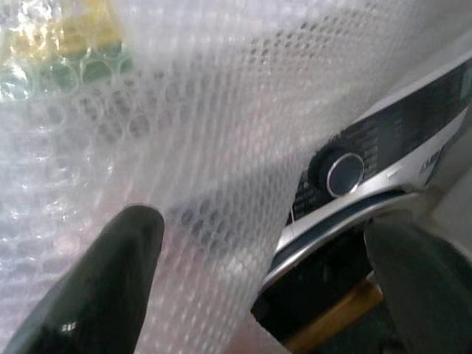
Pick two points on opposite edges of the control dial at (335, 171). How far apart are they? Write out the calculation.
Real size: about 4.8 cm
Edges: (324, 189), (349, 151)
Apparent size = sqrt((349 - 324)^2 + (189 - 151)^2) = 45 px
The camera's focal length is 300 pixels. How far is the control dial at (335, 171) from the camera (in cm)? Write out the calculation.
Depth = focal length * real size / apparent size = 300 * 4.8 / 45 = 32.0 cm
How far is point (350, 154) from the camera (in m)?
0.32
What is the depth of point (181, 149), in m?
0.14
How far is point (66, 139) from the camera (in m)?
0.09
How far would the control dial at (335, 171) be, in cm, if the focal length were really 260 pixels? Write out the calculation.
Depth = focal length * real size / apparent size = 260 * 4.8 / 45 = 27.7 cm
